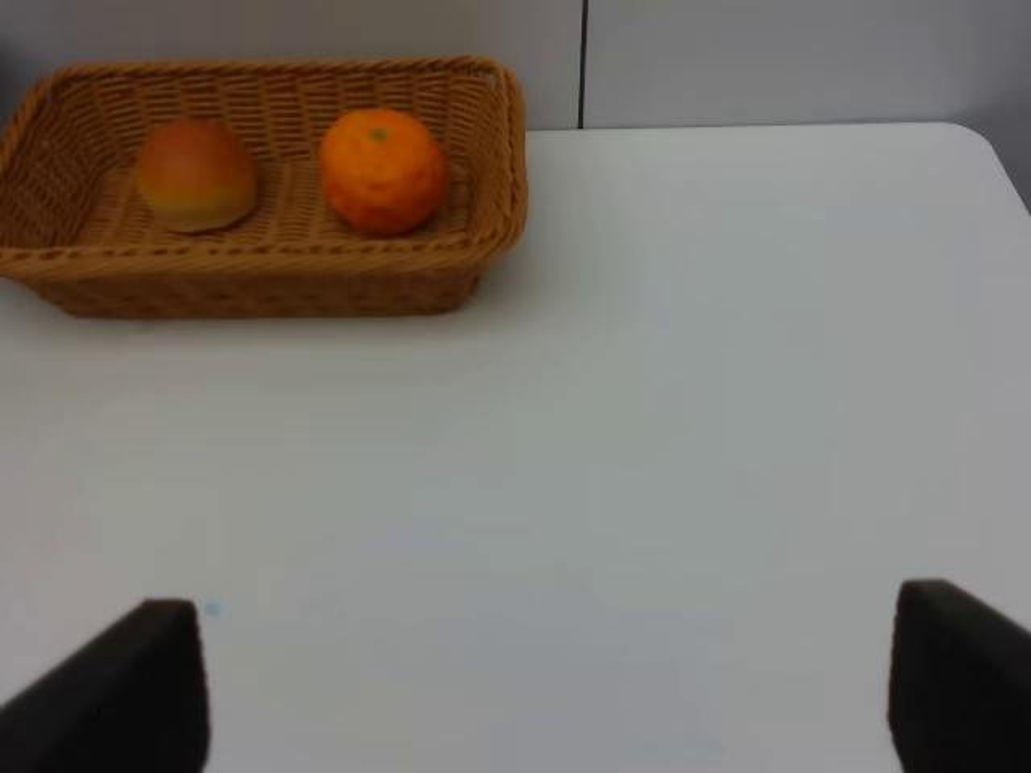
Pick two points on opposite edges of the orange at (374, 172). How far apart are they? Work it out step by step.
True size ≈ 7.0 cm
Edges: (322, 172), (447, 172)
Apparent size = 447 − 322 = 125 px
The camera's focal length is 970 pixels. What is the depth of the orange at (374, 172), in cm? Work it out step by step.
Depth = focal length × true size ÷ apparent size = 970 × 7.0 ÷ 125 = 54.3 cm
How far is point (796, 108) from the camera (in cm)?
65.1
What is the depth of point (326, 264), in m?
0.474
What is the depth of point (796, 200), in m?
0.605
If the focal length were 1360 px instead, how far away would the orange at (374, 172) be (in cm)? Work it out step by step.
Depth = focal length × true size ÷ apparent size = 1360 × 7.0 ÷ 125 = 76.2 cm
